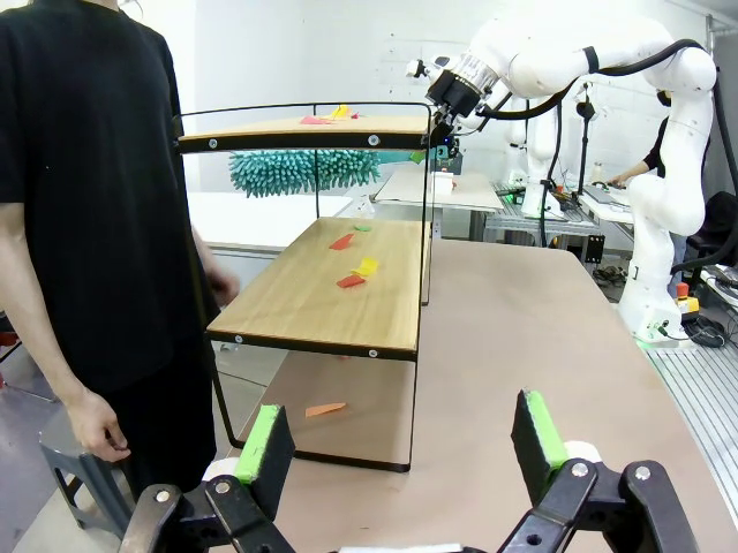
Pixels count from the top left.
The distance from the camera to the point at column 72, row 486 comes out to 42.5in.
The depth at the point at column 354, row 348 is 14.2in.
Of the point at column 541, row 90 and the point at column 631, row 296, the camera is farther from the point at column 631, row 296.
